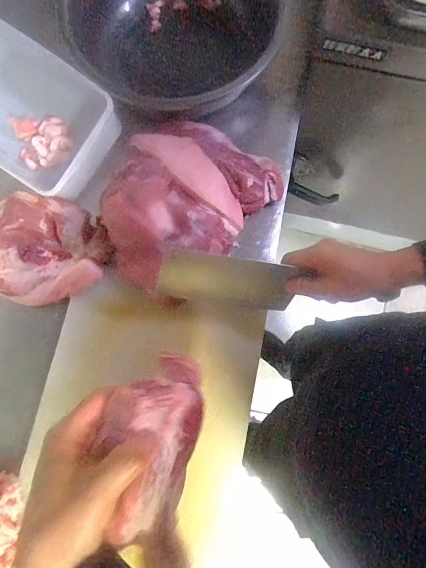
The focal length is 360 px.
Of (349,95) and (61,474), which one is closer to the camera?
(61,474)

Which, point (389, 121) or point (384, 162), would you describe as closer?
point (389, 121)

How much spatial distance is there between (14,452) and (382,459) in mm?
472

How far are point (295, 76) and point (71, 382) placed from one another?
1.953ft

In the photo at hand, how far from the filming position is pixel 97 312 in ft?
1.71

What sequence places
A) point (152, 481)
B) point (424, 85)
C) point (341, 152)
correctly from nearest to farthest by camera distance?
point (152, 481) → point (424, 85) → point (341, 152)

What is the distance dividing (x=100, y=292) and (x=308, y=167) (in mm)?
573

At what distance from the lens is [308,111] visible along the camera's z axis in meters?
0.67

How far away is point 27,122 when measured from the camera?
0.56 metres

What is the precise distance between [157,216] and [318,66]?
0.35 meters

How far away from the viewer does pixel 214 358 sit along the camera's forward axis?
51.8 cm

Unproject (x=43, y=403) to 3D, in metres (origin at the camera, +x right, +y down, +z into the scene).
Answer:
(-0.226, 0.159, 0.478)

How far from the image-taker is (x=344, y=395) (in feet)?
1.54

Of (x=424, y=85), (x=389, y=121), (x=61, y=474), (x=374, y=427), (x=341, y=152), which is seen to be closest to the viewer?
(x=61, y=474)

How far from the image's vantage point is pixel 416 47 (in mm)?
481

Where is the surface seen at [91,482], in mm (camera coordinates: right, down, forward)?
(-82, 134, 243)

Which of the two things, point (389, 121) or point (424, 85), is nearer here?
point (424, 85)

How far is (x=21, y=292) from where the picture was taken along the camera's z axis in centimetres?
52.4

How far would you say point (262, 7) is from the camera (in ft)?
1.90

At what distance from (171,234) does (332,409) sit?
12.15 inches

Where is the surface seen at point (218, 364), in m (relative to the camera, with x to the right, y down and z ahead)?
(0.007, 0.116, 0.516)

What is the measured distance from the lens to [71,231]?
1.775 ft

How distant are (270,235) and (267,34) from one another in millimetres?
336
